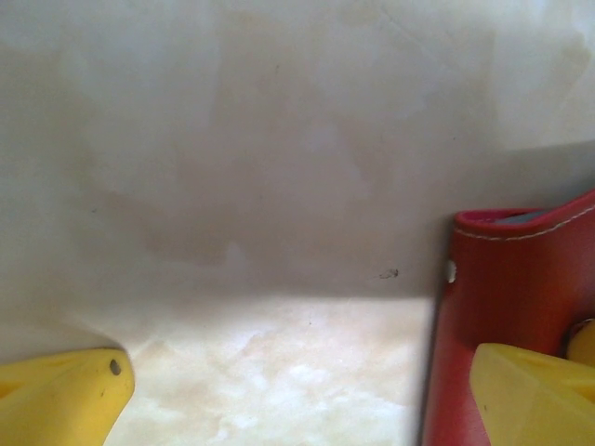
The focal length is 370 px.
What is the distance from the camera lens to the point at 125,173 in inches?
2.88

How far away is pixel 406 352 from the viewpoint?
0.117 meters

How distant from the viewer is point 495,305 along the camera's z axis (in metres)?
0.095

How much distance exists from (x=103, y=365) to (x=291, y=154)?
6.6 centimetres

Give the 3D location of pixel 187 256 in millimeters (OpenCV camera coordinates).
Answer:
(-24, 7, 84)

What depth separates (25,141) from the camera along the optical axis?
6.6cm

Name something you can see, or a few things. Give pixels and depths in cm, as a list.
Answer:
- table (279,139): 7.9 cm

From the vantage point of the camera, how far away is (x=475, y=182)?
0.324ft

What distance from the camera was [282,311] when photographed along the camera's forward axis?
0.097 meters

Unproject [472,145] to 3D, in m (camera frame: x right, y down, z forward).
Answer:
(0.047, -0.021, 0.094)

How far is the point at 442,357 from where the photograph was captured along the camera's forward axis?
0.357ft

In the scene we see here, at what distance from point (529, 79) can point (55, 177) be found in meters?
0.111

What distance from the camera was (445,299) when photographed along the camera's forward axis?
106mm

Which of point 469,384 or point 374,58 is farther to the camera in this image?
point 469,384

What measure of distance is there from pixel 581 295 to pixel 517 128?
0.049 metres

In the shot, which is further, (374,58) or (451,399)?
(451,399)

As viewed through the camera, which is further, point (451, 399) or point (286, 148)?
point (451, 399)

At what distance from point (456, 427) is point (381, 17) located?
0.117 meters
